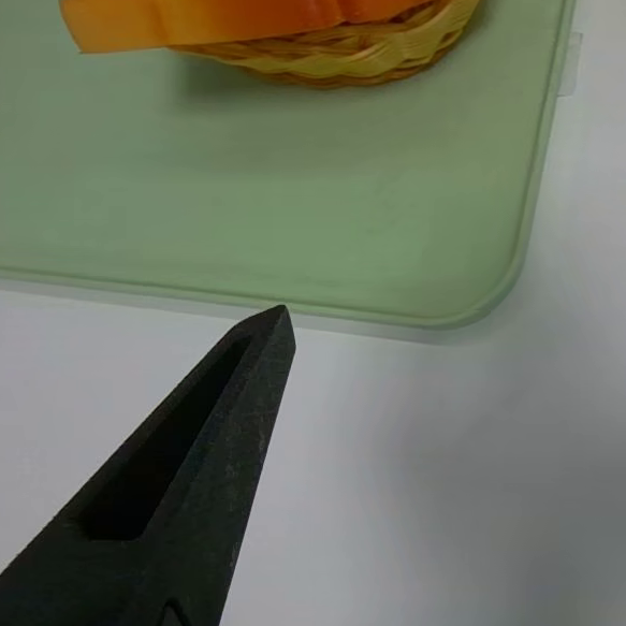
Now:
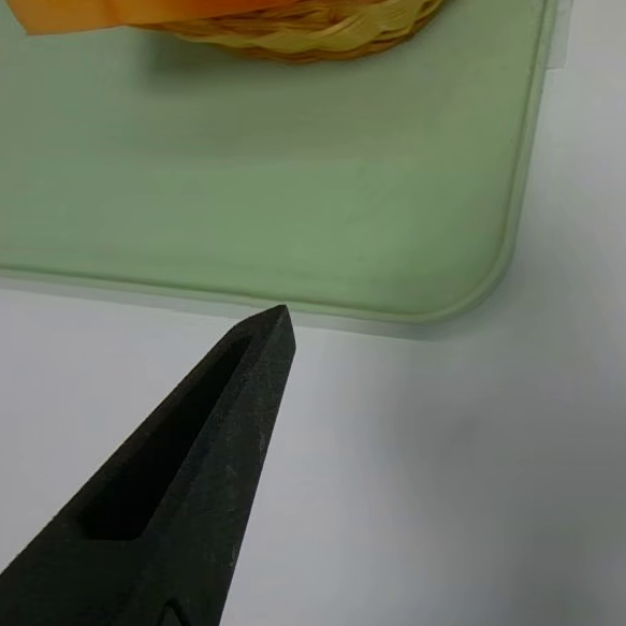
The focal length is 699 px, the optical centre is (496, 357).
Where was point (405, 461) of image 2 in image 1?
[413, 459]
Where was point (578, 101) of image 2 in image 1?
[585, 127]
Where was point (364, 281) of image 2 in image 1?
[379, 289]
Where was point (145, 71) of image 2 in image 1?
[179, 94]
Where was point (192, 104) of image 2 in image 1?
[222, 124]
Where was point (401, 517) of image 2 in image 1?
[407, 512]
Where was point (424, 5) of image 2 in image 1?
[445, 37]
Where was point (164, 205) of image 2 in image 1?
[191, 216]
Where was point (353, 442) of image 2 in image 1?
[363, 441]
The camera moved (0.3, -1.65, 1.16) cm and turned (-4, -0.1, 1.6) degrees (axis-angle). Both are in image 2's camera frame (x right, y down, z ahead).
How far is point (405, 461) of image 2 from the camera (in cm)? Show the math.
In image 1: (413, 459)
Lens distortion: small
Without the rotation = (413, 459) rotated by (4, 0.1, -1.6) degrees = (417, 412)
Shift in y = 412 - 461 = -49 px
Pixels from centre = 412 - 357 = 55 px
Depth = (focal length · move down - pixels from centre · move ahead) / shift = (699 · (-1.65) - 55 · 1.16) / (-49) = (-1153.35 - 63.8) / (-49) = -1217.15 / (-49) = 24.8 cm
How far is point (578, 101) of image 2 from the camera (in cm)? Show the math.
In image 1: (585, 127)
Lens distortion: small
Without the rotation = (585, 127) rotated by (4, 0.1, -1.6) degrees = (581, 69)
Shift in y = 69 - 101 = -32 px
Pixels from centre = 69 - 357 = -288 px
Depth = (focal length · move down - pixels from centre · move ahead) / shift = (699 · (-1.65) - (-288) · 1.16) / (-32) = (-1153.35 - (-334.08)) / (-32) = -819.27 / (-32) = 25.6 cm
